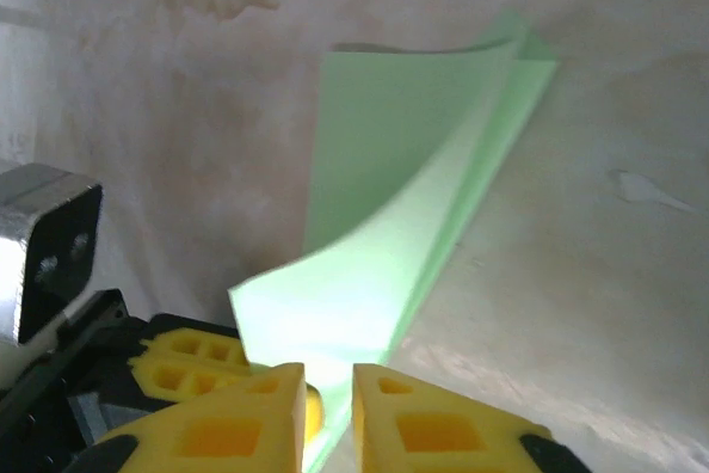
Input: Right or left: which way to slide the gripper toward the light green paper at column 448, row 111? Use a full sentence.
Output: The side of the gripper that the light green paper at column 448, row 111 is on is the right.
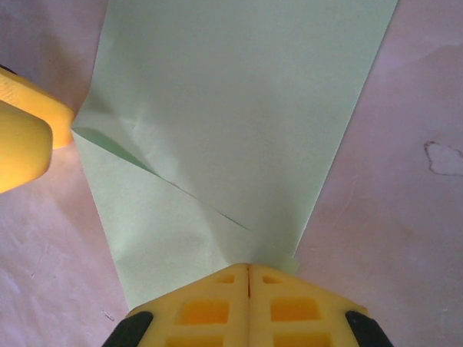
Input: Right or left: which way to slide the gripper toward the paper at column 212, row 120? Use a full sentence.
Output: The side of the gripper that the paper at column 212, row 120 is on is the left.
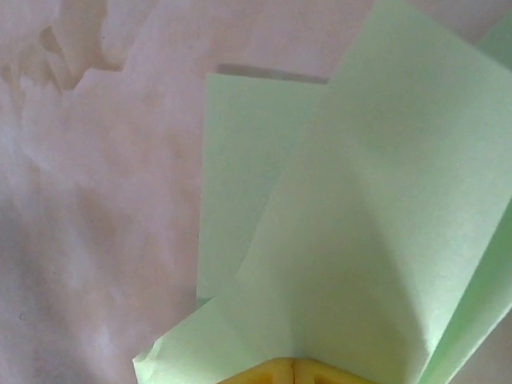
Input: Right or left: which way to slide the gripper toward the light green paper at column 392, row 195? Use a full sentence.
Output: The side of the gripper that the light green paper at column 392, row 195 is on is the right.
